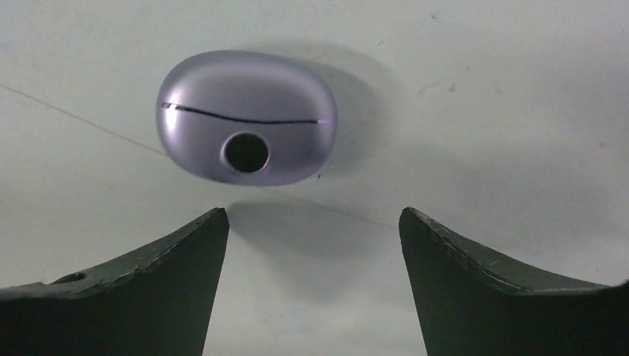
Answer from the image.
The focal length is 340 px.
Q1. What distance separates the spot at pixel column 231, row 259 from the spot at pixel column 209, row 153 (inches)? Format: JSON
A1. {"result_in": 3}

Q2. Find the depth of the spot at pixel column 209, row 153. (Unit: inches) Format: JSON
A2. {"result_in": 4}

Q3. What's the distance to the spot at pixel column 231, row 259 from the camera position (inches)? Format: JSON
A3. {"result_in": 6}

